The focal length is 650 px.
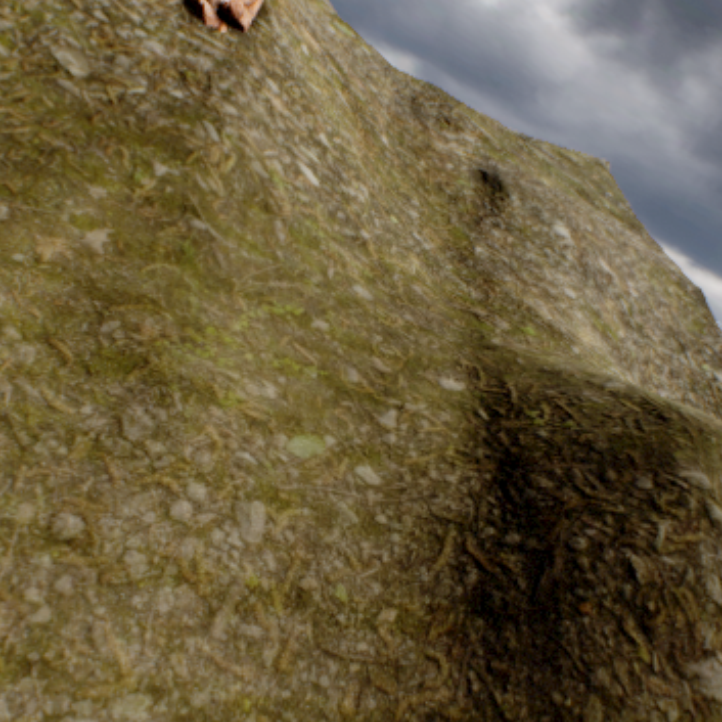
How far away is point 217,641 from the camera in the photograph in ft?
56.1

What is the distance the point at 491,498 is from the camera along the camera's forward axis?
2288cm

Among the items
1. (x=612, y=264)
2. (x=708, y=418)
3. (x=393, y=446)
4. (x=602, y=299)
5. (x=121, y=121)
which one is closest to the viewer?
(x=393, y=446)

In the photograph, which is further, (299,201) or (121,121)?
(299,201)

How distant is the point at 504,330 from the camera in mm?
35437

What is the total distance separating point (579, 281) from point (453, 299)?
15109 millimetres

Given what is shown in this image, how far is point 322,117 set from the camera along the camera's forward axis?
41.0 meters

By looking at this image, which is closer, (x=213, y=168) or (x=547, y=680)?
(x=547, y=680)

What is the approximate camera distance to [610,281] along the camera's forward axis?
2026 inches

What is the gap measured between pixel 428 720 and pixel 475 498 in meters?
7.74

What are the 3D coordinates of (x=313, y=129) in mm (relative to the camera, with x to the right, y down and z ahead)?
(-2595, -13276, 39384)

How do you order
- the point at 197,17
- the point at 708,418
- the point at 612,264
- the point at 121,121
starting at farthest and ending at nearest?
the point at 612,264 > the point at 197,17 > the point at 121,121 > the point at 708,418

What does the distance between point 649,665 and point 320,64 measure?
43.1 meters

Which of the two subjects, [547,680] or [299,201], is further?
[299,201]

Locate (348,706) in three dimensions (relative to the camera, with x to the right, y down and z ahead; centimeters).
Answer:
(-30, 952, 1730)

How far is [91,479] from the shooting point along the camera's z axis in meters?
18.4

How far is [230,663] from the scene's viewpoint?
55.4 ft

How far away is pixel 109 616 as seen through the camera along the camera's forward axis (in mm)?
16222

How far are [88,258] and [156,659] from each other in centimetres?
1430

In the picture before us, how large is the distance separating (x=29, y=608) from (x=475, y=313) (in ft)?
87.7

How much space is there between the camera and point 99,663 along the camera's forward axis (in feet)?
50.6

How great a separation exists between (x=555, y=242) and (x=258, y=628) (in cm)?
4010

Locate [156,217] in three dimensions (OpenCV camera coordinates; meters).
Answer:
(-8.05, -5.59, 26.97)
